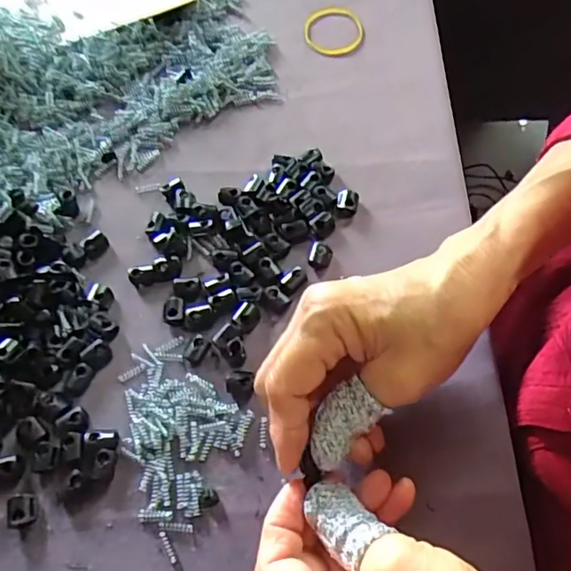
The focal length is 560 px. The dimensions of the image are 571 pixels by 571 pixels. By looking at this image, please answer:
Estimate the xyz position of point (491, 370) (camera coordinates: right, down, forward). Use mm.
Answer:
(111, 46, 287)

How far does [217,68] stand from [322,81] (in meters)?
0.075

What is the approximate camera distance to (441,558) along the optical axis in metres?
0.195

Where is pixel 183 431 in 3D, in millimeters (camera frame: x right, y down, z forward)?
(-50, 74, 288)

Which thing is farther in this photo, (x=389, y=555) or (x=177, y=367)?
(x=177, y=367)

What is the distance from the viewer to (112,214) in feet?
1.201

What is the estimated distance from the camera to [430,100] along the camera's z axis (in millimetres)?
378

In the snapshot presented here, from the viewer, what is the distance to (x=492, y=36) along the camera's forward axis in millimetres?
592

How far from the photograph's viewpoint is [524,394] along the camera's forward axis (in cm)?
28.4

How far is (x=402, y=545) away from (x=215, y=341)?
0.492 feet

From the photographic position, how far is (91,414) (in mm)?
303

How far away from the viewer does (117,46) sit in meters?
0.425

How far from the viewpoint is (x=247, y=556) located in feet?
0.845

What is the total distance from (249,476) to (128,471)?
0.198 ft

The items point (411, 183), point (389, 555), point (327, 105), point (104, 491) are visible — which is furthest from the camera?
point (327, 105)

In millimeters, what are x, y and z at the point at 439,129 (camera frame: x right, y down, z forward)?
(103, -104, 365)

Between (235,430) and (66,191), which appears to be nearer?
(235,430)

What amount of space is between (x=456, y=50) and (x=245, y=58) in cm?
29.4

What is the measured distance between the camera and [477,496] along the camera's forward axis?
0.836 ft

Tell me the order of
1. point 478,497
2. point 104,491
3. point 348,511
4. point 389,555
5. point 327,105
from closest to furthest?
point 389,555 < point 348,511 < point 478,497 < point 104,491 < point 327,105

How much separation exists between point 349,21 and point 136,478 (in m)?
0.358

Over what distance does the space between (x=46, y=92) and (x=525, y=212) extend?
332 mm

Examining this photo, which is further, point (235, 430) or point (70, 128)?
point (70, 128)
